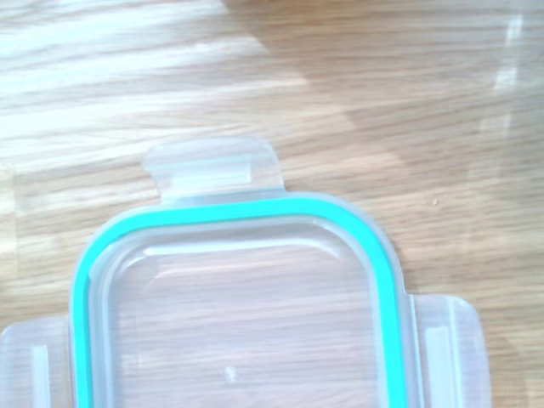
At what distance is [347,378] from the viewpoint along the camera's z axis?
0.19 metres

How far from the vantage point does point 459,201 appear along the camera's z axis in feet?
0.60

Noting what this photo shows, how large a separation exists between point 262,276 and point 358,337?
0.138 ft

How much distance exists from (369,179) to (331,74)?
0.04 m

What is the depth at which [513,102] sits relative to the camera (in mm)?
183

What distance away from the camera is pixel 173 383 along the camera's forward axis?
200 millimetres

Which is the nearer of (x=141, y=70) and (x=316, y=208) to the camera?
(x=316, y=208)

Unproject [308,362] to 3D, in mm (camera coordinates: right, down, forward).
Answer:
(11, 58, 190)

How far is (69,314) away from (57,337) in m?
0.01

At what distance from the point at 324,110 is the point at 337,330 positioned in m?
0.08

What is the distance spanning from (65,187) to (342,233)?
115mm

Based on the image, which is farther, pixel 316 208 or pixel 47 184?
pixel 47 184

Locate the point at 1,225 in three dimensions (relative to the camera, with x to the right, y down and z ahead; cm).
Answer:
(-11.7, 0.8, 21.6)

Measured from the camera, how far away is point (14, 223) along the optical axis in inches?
8.48

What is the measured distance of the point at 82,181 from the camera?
0.21m

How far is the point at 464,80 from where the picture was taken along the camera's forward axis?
0.609ft

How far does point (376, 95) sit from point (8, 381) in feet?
0.62

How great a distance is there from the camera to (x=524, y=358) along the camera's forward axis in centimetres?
17.8

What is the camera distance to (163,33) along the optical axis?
207 millimetres

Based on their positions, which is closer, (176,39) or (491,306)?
(491,306)

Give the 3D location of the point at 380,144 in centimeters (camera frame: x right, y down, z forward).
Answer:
(3.8, -2.4, 19.0)
